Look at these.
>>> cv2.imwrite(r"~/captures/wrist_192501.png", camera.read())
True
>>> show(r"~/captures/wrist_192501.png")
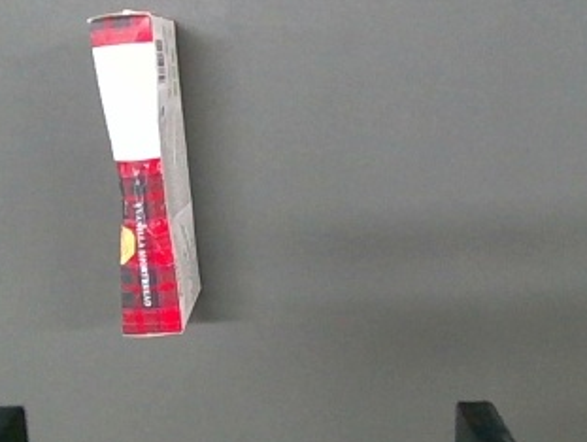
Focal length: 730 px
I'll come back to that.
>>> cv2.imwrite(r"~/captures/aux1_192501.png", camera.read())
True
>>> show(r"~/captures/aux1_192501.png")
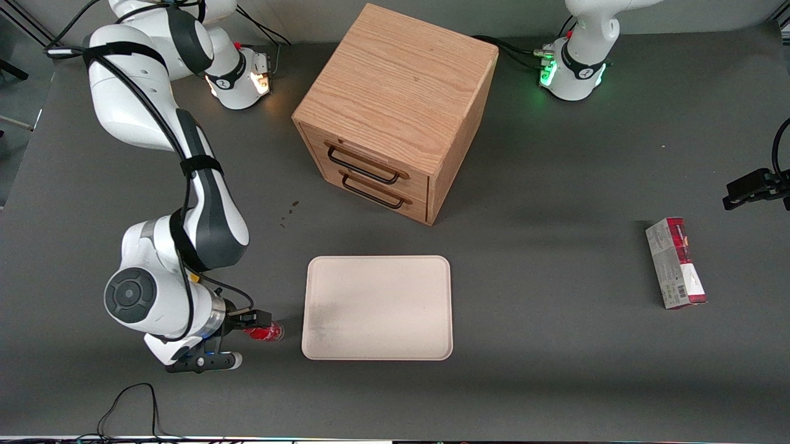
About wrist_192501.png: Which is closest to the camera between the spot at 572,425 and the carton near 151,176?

the carton near 151,176

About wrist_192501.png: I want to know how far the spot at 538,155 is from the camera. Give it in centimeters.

54.4 centimetres

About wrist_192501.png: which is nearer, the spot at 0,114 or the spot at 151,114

the spot at 151,114

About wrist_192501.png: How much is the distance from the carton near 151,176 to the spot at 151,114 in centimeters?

4.1 centimetres

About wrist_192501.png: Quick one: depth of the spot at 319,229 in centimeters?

55.8 centimetres

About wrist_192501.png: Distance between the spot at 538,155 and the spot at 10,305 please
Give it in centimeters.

41.9 centimetres

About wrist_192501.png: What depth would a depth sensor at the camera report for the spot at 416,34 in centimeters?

52.3 centimetres

